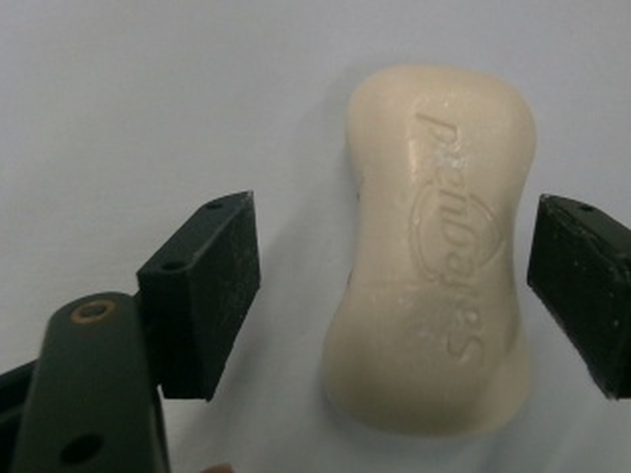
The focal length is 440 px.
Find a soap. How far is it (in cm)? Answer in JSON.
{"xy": [424, 348], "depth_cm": 9.4}
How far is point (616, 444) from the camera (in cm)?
12.7
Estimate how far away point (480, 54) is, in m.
0.14
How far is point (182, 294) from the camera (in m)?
0.07
